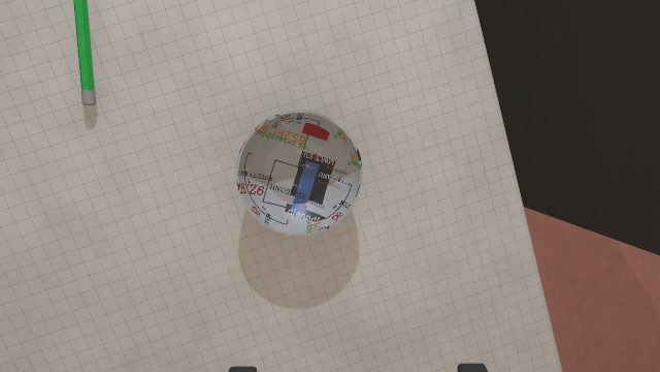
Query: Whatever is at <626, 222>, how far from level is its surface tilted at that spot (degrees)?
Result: about 90 deg
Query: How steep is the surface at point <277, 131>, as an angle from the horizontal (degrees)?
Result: about 43 deg
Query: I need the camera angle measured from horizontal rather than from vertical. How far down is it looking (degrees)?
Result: about 79 deg
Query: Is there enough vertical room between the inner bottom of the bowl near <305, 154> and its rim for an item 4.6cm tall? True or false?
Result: false
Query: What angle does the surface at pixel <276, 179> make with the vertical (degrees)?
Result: about 90 deg
